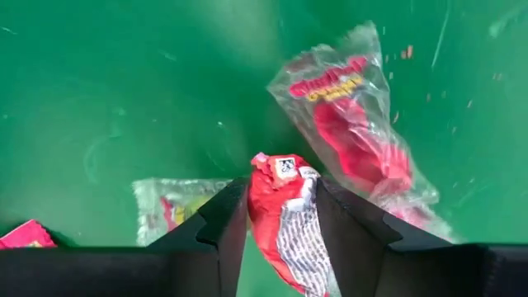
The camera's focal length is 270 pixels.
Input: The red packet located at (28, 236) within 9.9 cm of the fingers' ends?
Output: no
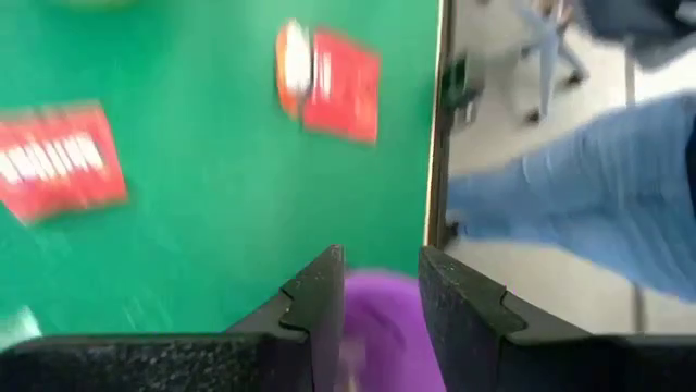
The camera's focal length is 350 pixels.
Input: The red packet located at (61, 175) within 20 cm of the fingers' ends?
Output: no
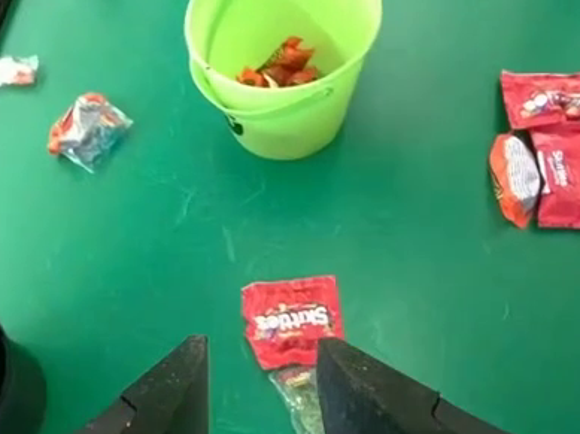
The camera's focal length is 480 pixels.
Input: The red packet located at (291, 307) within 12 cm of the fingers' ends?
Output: no
